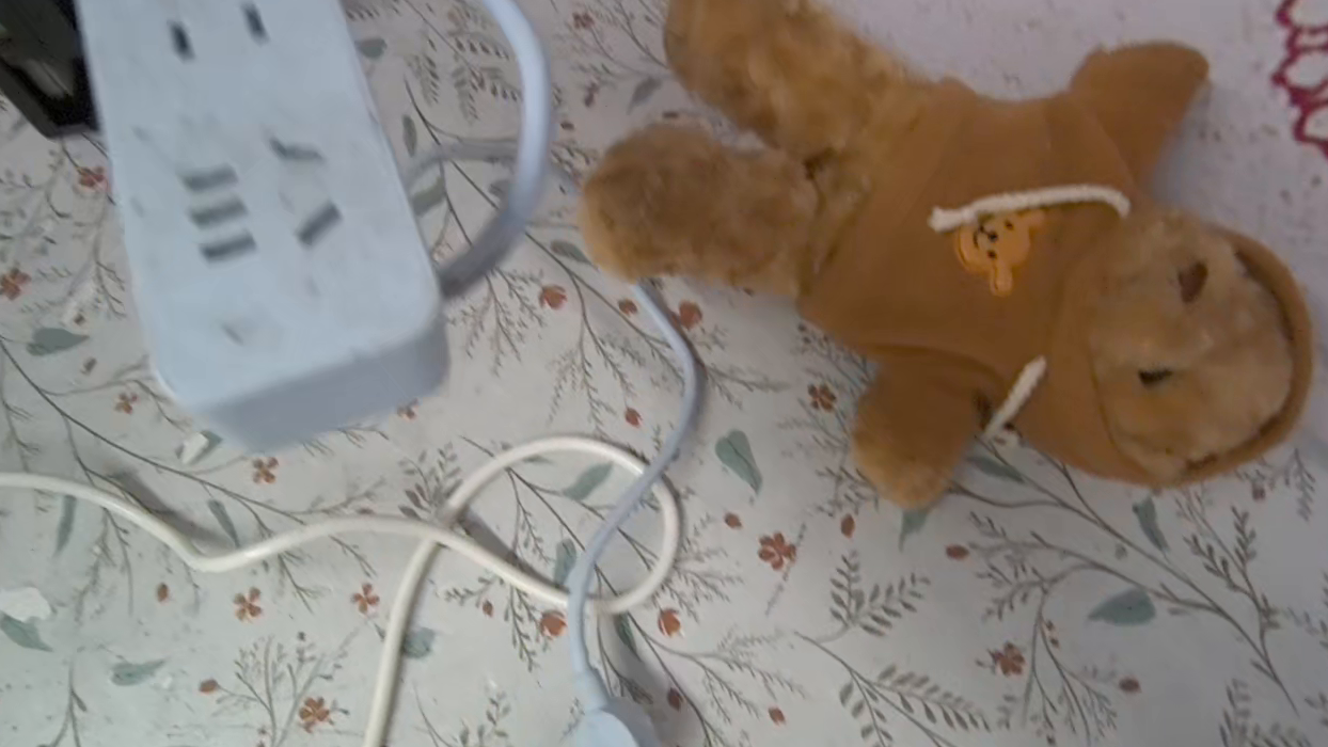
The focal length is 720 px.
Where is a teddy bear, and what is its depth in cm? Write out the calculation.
Position in the image: (951, 223)
Edge pixels: (600, 162), (1310, 345)
Size in pixels = √((1310 − 600)² + (345 − 162)²) = 733 px
True size ≈ 29.4 cm
Distance = focal length × true size ÷ size in pixels = 720 × 29.4 ÷ 733 = 28.9 cm
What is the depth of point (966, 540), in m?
0.34
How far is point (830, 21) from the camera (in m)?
0.32
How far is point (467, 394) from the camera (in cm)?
37.8
